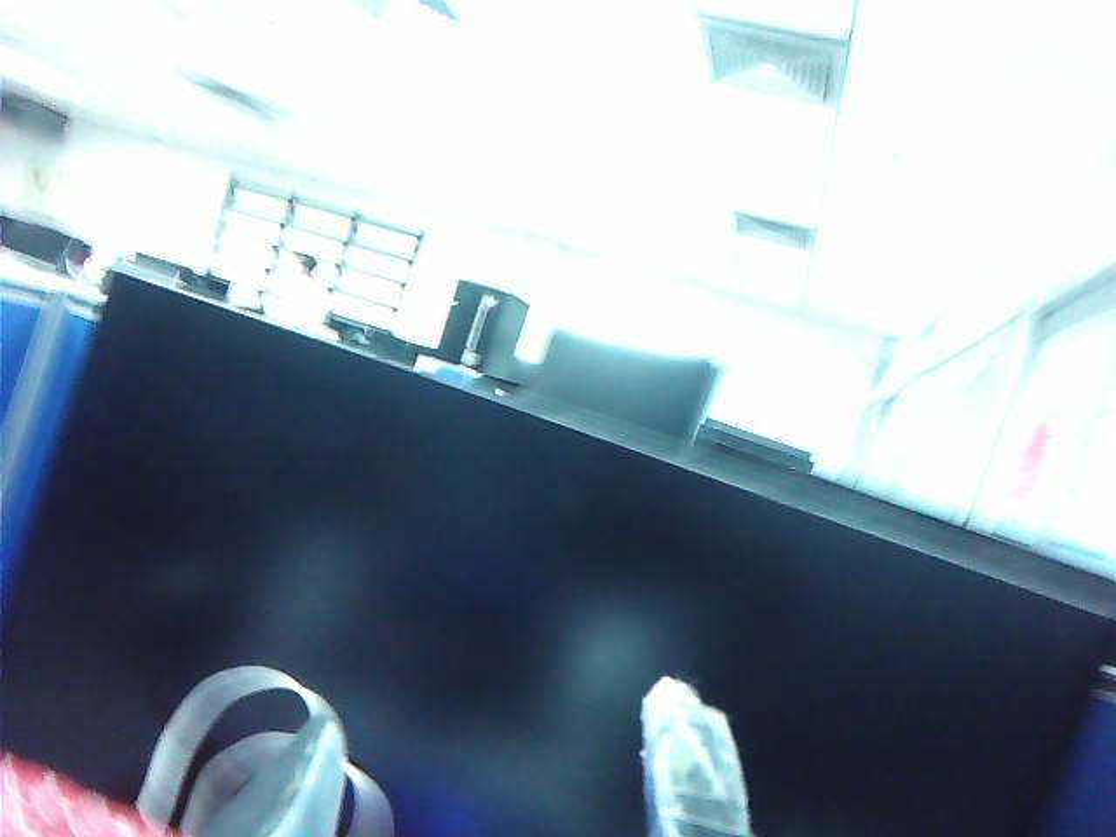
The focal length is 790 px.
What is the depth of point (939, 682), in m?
0.427
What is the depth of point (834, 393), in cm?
632.3
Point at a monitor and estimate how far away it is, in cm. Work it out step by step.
Position in the image: (558, 592)
Endpoints: (36, 512), (1045, 809)
Span in pixels = √((1045 − 36)² + (809 − 512)²) = 1052 px
True span ≈ 59.6 cm
Distance = focal length × true span ÷ span in pixels = 790 × 59.6 ÷ 1052 = 44.8 cm
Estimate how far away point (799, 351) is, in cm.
627.3
